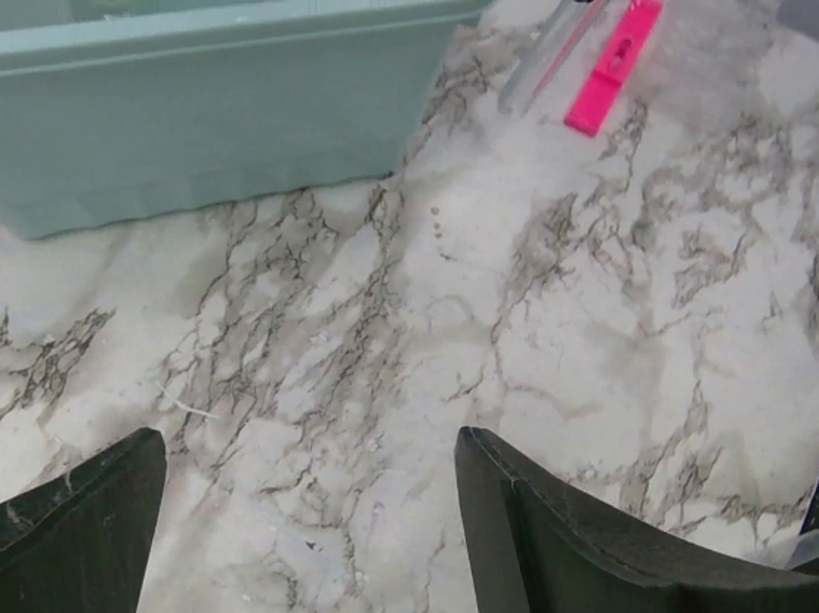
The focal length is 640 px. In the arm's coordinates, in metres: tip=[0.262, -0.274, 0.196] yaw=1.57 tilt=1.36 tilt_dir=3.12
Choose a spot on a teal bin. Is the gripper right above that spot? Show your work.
Teal bin: pixel (105, 110)
Spot straight below the gripper: (290, 577)
Error right in the picture ≈ -0.093 m
Error up in the picture ≈ 0.183 m
Picture right, in the arm's axes = (cos(yaw), sin(yaw)) = (cos(1.57), sin(1.57)) = (0.001, 1.000)
Picture up, in the arm's axes = (-sin(yaw), cos(yaw)) = (-1.000, 0.001)
Move = error right · picture right + error up · picture up = -0.093 · (0.001, 1.000) + 0.183 · (-1.000, 0.001) = (-0.183, -0.093) m
New position = tip + move = (0.262, -0.274) + (-0.183, -0.093) = (0.079, -0.367) m
Length of the move = √((-0.183)² + (-0.093)²) = 0.205 m
Lined up (within 0.02 m)? 0.205 ≥ 0.02, so no
